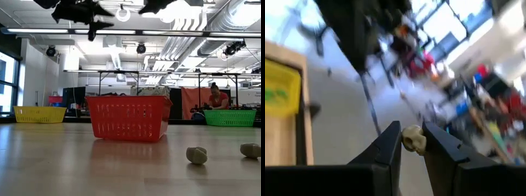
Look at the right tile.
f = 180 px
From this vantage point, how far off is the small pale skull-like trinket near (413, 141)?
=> 4 inches
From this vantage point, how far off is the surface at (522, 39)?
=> 163 inches
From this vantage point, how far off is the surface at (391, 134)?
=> 3 inches
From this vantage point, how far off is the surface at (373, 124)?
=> 86 inches
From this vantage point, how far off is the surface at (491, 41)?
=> 172 inches
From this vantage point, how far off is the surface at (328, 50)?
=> 100 inches
